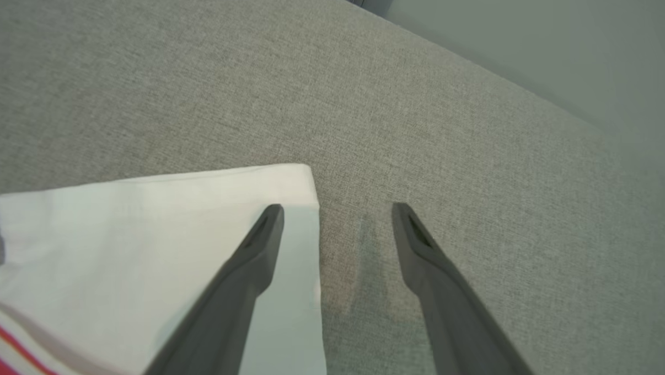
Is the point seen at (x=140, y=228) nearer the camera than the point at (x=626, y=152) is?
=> Yes.
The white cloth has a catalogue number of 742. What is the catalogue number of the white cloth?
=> It's 742
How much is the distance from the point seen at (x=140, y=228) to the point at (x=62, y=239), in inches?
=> 1.3
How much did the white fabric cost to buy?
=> The photo can't tell us what the white fabric cost.
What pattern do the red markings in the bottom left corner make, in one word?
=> Stripes
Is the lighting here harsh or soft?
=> Soft and fairly dim
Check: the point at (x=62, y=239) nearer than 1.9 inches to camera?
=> No.
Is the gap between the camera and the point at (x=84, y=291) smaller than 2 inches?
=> No.
